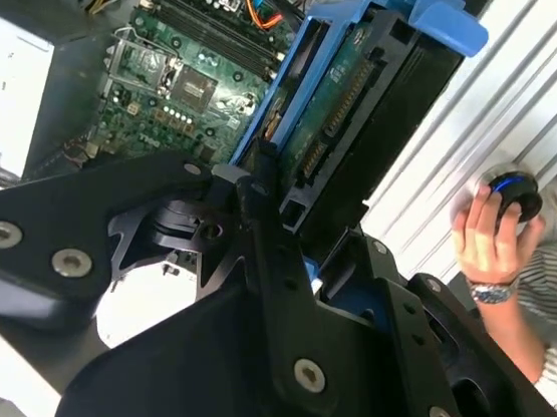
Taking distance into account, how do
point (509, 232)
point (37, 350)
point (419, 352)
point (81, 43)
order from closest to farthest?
1. point (37, 350)
2. point (419, 352)
3. point (81, 43)
4. point (509, 232)

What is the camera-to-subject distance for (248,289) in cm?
8.2

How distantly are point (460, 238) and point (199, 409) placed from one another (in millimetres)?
525

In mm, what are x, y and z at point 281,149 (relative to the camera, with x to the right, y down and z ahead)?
(1, -22, 151)

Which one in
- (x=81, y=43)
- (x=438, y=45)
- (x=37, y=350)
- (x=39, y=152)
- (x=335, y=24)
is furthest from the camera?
(x=39, y=152)

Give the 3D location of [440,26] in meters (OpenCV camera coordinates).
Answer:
(0.041, -0.046, 0.100)

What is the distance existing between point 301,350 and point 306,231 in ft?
0.21

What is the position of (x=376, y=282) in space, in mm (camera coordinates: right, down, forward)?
(26, 19, 106)

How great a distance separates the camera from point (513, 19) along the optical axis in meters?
0.43

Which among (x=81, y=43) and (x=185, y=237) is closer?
(x=185, y=237)

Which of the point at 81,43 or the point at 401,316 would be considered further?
the point at 81,43

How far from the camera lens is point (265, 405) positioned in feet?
0.20

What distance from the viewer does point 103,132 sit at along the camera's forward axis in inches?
18.82

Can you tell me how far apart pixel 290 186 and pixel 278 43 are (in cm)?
33.9

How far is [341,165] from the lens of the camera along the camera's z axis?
0.395 ft

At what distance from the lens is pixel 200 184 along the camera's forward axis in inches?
4.27

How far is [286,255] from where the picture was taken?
9.0 centimetres

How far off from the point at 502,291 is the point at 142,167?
590mm

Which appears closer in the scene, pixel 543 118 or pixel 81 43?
pixel 81 43

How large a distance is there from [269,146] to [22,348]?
0.361 feet

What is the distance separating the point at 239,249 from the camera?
0.10 metres

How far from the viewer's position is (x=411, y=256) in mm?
587

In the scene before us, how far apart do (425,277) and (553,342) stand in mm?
749
